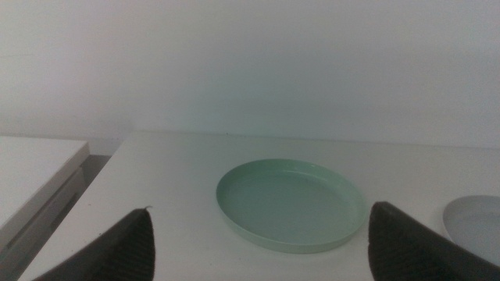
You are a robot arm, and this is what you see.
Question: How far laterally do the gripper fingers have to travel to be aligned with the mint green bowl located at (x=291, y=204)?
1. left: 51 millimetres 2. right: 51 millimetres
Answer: 2.

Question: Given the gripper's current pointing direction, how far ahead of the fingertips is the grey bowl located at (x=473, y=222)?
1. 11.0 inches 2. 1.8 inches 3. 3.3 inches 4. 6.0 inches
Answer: 1.

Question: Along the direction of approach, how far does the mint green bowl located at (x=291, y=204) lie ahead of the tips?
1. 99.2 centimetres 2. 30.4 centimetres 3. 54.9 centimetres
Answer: 2.

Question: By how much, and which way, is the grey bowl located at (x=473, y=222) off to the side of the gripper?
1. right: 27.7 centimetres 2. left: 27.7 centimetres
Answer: 1.

